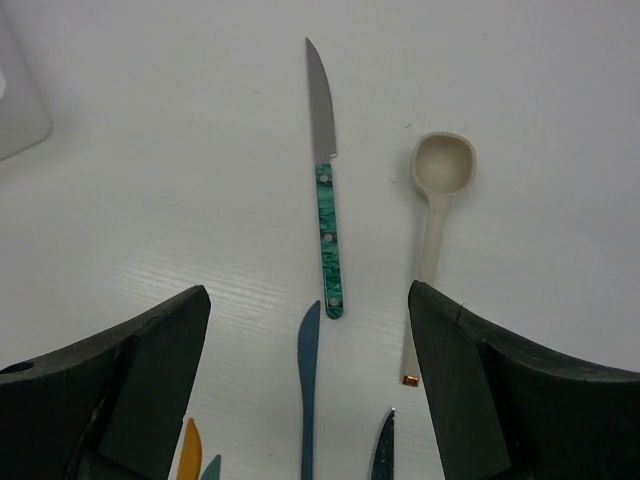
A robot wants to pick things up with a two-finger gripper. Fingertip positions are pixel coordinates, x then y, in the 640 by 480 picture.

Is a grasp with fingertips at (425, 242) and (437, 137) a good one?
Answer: No

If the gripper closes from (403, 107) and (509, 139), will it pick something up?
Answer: No

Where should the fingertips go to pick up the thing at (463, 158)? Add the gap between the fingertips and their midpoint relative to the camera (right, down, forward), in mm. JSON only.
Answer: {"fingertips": [[385, 163], [485, 196]], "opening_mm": 78, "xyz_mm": [84, -47, 294]}

